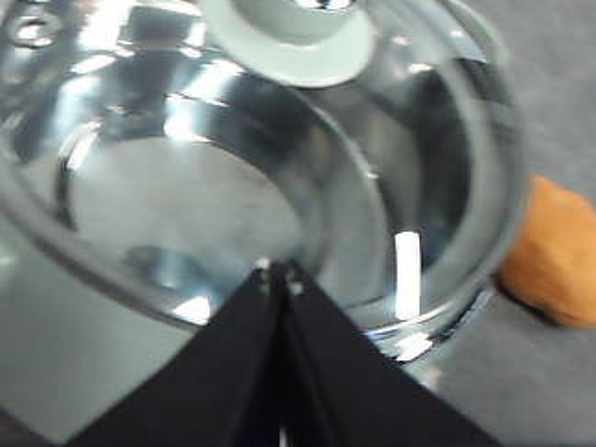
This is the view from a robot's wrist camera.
Input: Is the lid seen at (197, 83) located on the left relative to the gripper in this image?
Output: Yes
Input: fingertips to the lid seen at (197, 83), forward component along the gripper's axis only?
Output: 288 mm
